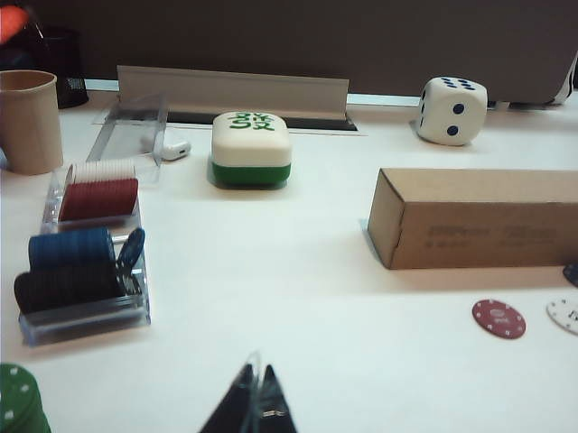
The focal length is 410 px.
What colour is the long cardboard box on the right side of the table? The long cardboard box is brown.
Question for the scene: gripper goes 400 mm ahead in its facing direction — is the red chip at (497, 317) still beyond it? Format: JSON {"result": false}
Checking alignment with the green-and-white rounded case at (250, 149): does the arm go left or right? Format: JSON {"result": "left"}
How far is the red chip at (497, 317) displaced sideways from the gripper fingers, in mm? Format: JSON Positive means right. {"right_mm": 160}
Determine the left-right offset of the rectangular box at (475, 217) from the fingertips. Answer in mm. Format: JSON Positive means right. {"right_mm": 153}
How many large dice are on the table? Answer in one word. One
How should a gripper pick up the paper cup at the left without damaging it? Grip it gently around its sides, since squeezing too hard could crush the thin wall.
